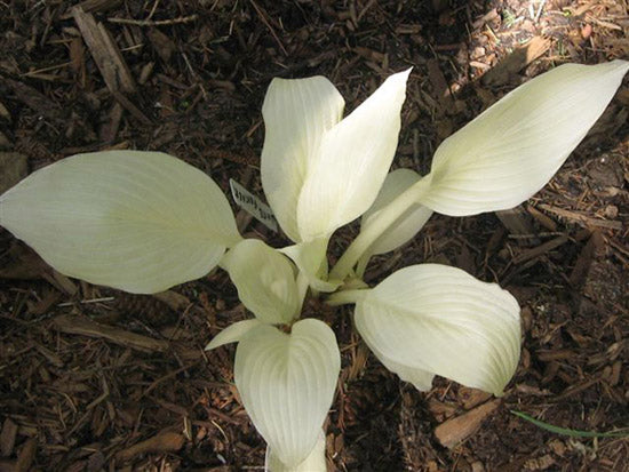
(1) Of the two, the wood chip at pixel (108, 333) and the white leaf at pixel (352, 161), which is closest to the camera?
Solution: The white leaf.
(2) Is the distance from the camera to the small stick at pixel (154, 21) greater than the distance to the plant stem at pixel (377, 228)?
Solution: Yes.
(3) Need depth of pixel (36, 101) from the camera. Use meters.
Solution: 0.788 metres.
